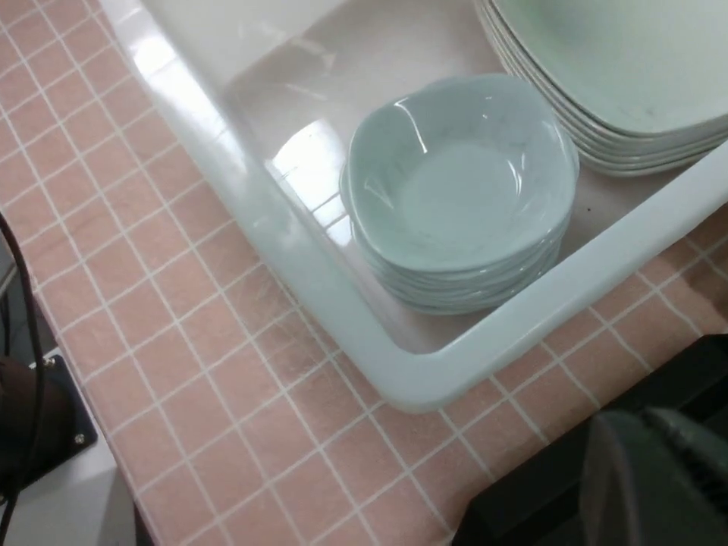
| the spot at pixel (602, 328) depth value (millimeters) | 440 |
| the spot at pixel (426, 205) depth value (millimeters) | 404 |
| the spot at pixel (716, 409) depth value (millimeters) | 404 |
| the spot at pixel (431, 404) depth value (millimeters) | 297 |
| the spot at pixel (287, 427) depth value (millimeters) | 463 |
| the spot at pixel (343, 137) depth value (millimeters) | 543 |
